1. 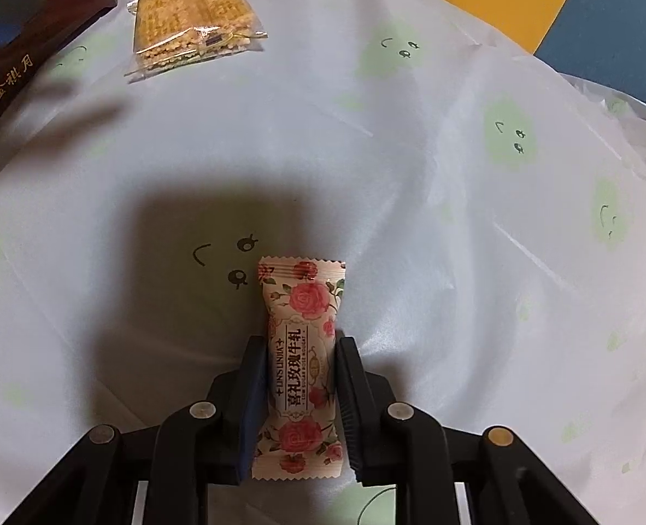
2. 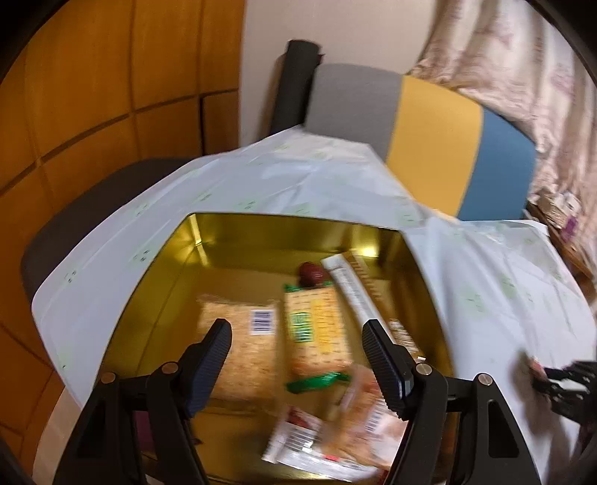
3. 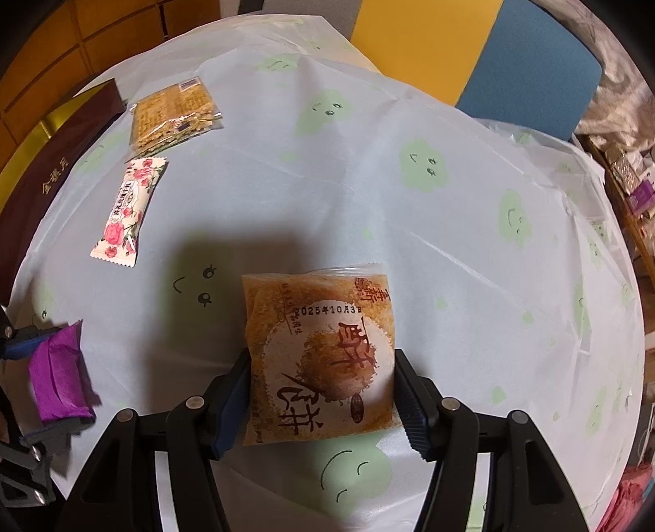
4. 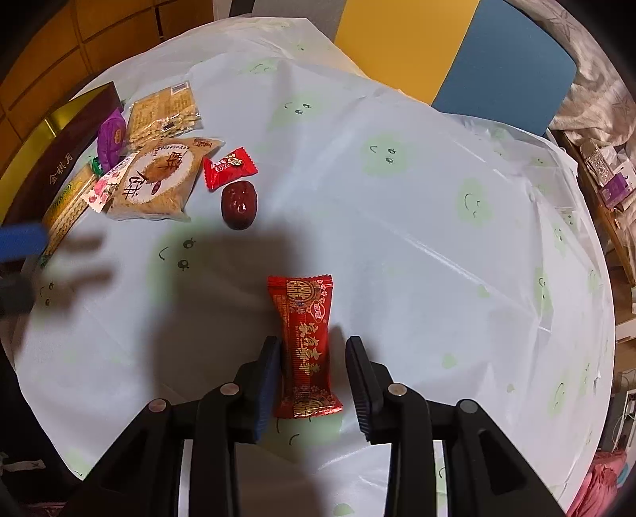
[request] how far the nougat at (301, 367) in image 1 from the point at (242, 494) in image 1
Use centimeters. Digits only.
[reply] 5.6
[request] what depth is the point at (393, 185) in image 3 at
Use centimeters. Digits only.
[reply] 16.8
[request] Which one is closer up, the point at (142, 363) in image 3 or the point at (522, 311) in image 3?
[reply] point at (142, 363) in image 3
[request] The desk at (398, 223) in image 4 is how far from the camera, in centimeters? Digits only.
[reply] 16.9
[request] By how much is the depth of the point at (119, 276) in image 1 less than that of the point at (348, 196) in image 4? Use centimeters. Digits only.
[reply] 5.0
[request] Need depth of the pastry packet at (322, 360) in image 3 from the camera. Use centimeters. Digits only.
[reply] 9.5
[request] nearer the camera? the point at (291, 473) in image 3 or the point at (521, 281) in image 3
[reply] point at (291, 473) in image 3
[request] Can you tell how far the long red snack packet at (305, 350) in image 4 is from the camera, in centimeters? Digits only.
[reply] 11.1
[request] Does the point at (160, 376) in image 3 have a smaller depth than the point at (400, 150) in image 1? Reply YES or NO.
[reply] YES
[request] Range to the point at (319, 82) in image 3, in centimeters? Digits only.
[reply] 21.0
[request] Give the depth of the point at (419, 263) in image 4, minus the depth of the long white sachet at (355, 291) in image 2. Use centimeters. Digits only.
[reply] -8.1
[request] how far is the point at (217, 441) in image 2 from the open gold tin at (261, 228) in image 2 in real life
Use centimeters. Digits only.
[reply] 24.3
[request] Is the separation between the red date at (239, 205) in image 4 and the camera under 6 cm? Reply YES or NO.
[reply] NO
